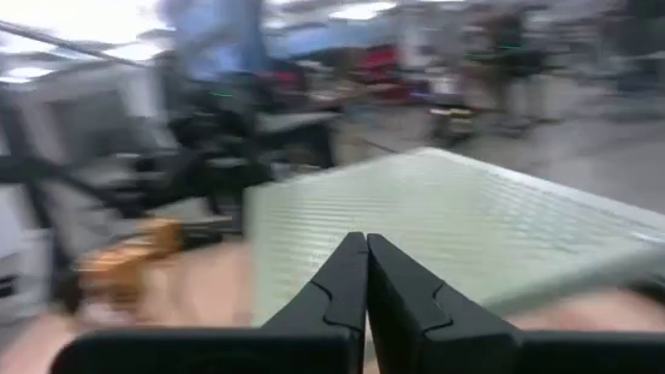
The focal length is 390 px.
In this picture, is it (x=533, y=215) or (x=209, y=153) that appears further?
(x=209, y=153)

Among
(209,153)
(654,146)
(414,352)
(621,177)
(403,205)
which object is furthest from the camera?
(654,146)

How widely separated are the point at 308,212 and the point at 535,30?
511.9cm

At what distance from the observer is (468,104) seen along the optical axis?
15.042 feet

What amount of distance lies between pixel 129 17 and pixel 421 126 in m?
3.04

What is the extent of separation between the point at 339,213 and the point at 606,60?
556.8cm

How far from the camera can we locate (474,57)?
14.716 ft

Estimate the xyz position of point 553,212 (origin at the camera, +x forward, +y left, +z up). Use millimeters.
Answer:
(246, -139, -16)

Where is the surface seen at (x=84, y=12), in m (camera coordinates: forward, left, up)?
(2.864, 1.847, 1.301)

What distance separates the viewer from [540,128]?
478.0 centimetres

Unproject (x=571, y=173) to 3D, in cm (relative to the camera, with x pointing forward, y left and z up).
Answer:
(323.4, -198.4, 11.0)

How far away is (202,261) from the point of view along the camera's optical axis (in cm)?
67.9

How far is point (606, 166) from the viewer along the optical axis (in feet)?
10.74

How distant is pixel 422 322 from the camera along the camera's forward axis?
0.06 metres

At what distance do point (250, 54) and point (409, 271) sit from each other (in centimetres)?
117.8

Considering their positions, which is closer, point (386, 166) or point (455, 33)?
point (386, 166)

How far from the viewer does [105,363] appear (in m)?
0.04

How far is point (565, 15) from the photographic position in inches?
176.56

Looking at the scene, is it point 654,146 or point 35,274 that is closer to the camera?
point 35,274

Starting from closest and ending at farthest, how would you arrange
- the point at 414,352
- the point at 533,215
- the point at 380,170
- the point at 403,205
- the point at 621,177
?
1. the point at 414,352
2. the point at 533,215
3. the point at 403,205
4. the point at 380,170
5. the point at 621,177

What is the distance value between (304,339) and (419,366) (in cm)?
3.3

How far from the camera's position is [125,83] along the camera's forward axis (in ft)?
9.65

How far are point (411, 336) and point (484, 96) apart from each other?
500.5 centimetres
